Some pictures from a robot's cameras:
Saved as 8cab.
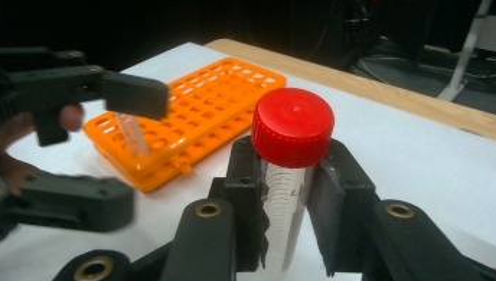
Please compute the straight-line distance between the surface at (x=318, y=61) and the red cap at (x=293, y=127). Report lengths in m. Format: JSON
{"estimate_m": 1.70}

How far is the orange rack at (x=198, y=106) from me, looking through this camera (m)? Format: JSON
{"estimate_m": 0.39}

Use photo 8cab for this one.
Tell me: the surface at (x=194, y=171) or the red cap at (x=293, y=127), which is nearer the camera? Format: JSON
{"estimate": "red cap at (x=293, y=127)"}

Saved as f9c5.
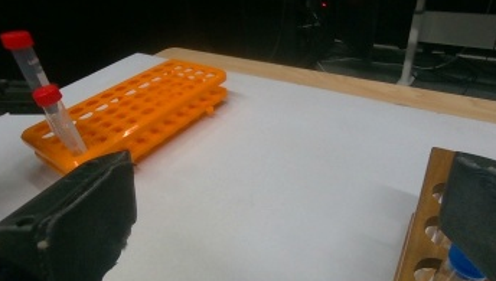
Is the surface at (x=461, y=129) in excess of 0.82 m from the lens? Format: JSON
{"estimate": false}

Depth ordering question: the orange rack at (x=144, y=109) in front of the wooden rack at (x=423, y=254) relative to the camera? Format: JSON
{"estimate": false}

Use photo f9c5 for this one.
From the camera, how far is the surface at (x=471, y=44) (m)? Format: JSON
{"estimate_m": 1.44}

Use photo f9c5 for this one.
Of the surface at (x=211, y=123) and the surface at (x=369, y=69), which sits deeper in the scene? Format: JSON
{"estimate": "surface at (x=369, y=69)"}

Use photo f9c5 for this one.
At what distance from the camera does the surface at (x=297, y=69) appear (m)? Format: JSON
{"estimate_m": 0.59}

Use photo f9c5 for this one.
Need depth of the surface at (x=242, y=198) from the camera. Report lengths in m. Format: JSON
{"estimate_m": 0.31}

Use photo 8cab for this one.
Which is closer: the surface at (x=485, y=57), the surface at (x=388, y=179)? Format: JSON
{"estimate": "surface at (x=388, y=179)"}

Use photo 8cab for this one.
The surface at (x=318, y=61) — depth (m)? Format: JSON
{"estimate_m": 1.68}

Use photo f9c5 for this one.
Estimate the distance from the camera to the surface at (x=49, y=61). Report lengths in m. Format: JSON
{"estimate_m": 1.11}

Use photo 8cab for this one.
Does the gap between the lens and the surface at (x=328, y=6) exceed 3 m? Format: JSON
{"estimate": false}

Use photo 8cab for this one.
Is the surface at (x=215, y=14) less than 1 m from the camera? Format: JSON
{"estimate": false}

